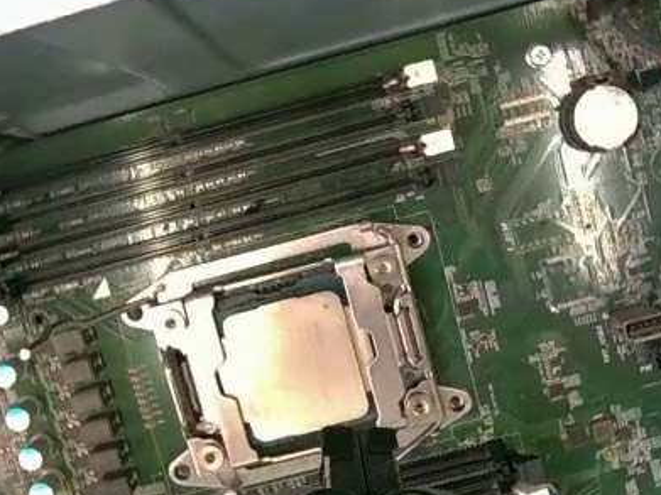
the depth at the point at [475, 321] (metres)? Depth: 0.221 metres.
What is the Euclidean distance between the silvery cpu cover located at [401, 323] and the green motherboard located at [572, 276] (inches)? 2.3 inches
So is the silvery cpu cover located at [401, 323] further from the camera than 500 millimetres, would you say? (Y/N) N.
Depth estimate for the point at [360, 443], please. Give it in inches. 5.8 inches or so.
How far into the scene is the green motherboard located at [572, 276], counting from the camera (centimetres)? That's 21.9 centimetres.
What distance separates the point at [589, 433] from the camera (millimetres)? It's roughly 227 millimetres from the lens.
